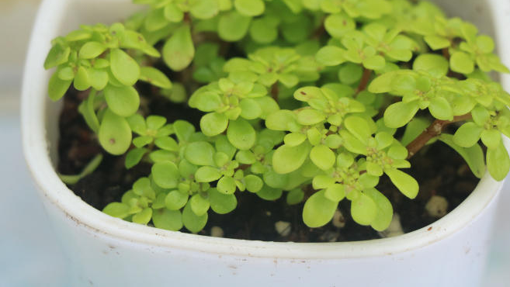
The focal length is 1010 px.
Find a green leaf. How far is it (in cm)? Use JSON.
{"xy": [178, 49], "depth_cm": 20.8}
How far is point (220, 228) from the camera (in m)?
0.201
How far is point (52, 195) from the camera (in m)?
0.185
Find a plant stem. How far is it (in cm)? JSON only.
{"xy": [432, 133], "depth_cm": 19.0}
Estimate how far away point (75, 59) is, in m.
0.190
